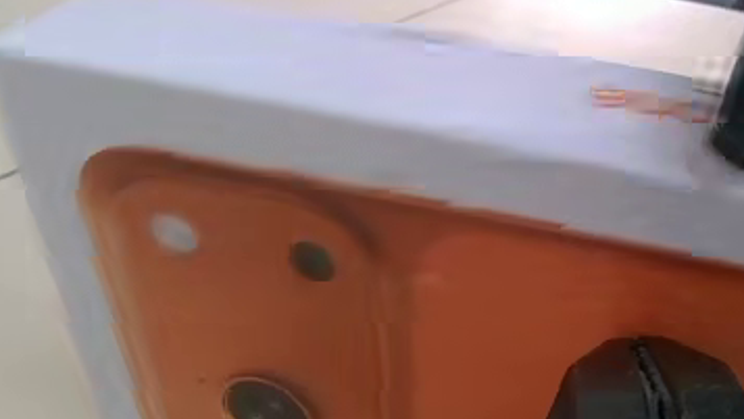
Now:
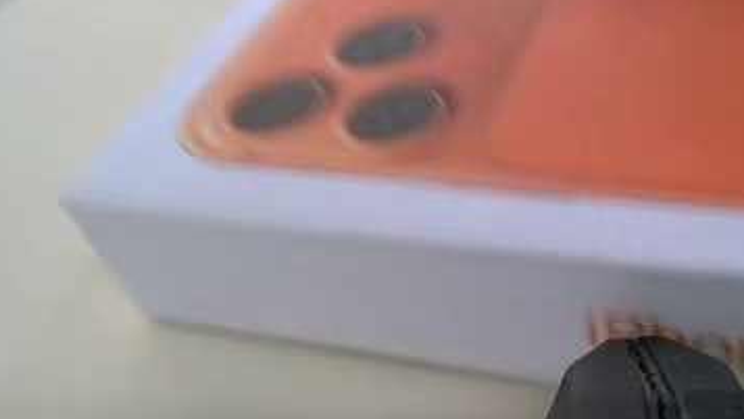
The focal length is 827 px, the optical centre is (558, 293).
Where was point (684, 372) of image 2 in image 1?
on the gripper
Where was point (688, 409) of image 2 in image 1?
on the gripper
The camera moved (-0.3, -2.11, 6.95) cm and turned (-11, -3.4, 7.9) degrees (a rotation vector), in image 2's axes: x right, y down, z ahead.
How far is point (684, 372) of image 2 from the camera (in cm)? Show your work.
Same point in image 1: it moves with the camera, so can't triangulate
Depth ~ 8.2 cm
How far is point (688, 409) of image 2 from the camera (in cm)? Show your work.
Same point in image 1: it moves with the camera, so can't triangulate
Depth ~ 7.3 cm
